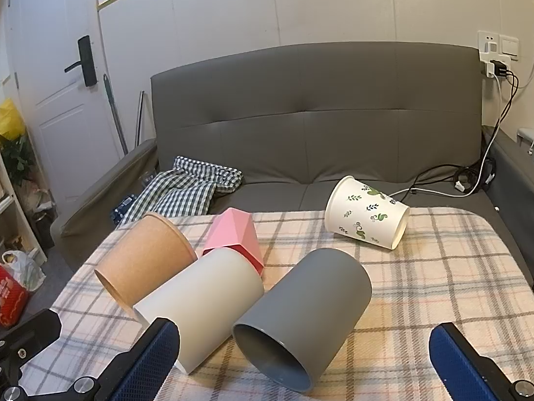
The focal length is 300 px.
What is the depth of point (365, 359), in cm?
22.5
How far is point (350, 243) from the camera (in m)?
0.355
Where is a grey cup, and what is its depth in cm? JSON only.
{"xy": [290, 335], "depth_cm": 17.7}
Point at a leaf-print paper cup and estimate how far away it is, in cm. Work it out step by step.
Location: (358, 212)
Opposite edges: (358, 239), (375, 189)
Span in pixels = sqrt((375 - 358)^2 + (239 - 189)^2) = 53 px
Real span ≈ 5.9 cm
Depth = focal length * real span / span in pixels = 300 * 5.9 / 53 = 33.4 cm
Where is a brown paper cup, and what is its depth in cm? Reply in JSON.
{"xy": [155, 251], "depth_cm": 26.5}
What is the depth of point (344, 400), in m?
0.198
